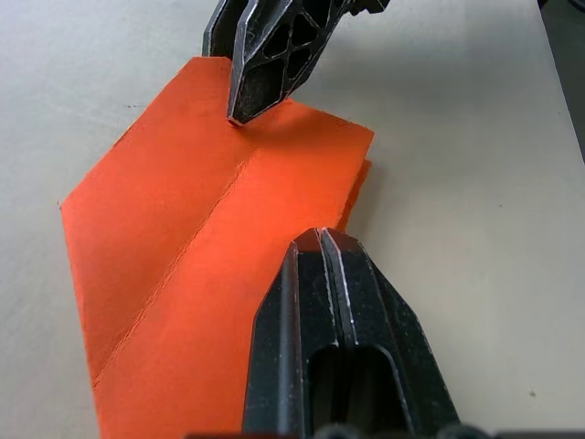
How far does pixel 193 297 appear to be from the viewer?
9.4 centimetres

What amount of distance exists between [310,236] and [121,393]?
0.189ft

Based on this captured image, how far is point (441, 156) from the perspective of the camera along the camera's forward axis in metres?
0.153

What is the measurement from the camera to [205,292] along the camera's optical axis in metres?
0.095

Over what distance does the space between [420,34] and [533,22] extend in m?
0.081

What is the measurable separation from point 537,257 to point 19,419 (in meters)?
0.168

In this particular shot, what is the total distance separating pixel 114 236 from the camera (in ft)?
0.342

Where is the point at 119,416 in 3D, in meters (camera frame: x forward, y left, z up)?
(0.078, 0.038, -0.044)

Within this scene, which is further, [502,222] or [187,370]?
[502,222]

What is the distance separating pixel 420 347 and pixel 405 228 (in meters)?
0.077

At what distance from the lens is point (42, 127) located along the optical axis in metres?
0.136

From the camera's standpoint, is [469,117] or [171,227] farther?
[469,117]

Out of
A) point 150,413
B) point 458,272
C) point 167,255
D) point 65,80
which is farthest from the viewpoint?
point 65,80

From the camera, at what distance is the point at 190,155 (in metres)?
0.122

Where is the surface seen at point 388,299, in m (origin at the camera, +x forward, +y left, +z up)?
(0.067, -0.018, -0.015)

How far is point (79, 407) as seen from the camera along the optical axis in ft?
0.292

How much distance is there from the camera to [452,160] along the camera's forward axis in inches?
6.00

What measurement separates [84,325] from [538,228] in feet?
0.523

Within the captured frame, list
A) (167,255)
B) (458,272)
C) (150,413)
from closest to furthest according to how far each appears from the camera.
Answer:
1. (150,413)
2. (167,255)
3. (458,272)

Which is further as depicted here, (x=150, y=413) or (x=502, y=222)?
(x=502, y=222)

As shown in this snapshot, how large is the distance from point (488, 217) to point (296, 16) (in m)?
0.102

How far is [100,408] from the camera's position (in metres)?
0.082

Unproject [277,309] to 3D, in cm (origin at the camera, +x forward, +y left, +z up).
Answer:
(6.6, 0.3, -1.7)
